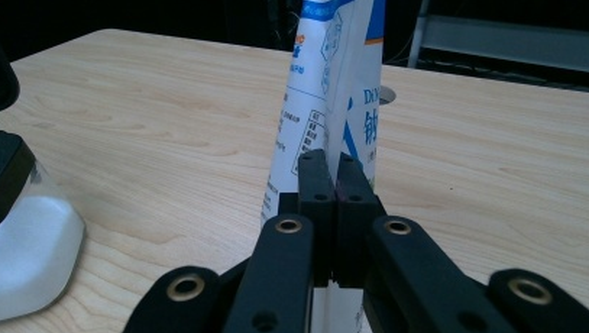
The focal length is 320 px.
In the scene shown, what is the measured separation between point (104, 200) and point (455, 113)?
336 millimetres

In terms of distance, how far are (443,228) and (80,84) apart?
46.6 cm

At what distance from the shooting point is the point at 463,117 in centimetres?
31.5

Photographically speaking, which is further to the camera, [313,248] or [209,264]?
[209,264]

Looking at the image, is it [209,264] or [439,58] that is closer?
[209,264]

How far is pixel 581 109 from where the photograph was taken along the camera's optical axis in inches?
12.40

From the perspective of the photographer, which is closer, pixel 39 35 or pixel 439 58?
pixel 39 35

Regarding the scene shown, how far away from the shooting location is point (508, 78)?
1391 millimetres

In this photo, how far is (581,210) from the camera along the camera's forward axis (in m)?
0.219

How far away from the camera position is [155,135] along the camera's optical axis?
0.321 m

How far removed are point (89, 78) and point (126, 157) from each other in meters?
0.220

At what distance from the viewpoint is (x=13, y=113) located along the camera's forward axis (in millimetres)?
373

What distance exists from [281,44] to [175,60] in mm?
1323

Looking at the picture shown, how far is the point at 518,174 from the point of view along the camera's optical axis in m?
0.250

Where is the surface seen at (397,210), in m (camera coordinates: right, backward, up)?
(0.075, -0.229, -0.032)

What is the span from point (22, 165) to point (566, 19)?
162.3 cm

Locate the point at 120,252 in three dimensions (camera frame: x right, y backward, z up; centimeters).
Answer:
(-11.8, -21.5, -5.9)

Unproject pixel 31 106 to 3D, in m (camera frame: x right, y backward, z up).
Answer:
(-0.319, -0.383, 0.073)

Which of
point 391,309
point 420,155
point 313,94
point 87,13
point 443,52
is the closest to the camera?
point 391,309

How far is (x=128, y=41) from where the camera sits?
0.545 metres

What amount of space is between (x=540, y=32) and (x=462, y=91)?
122.5 cm

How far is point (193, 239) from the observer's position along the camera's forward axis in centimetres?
22.0

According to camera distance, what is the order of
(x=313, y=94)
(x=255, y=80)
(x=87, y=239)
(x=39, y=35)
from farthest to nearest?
(x=39, y=35) > (x=255, y=80) > (x=87, y=239) > (x=313, y=94)
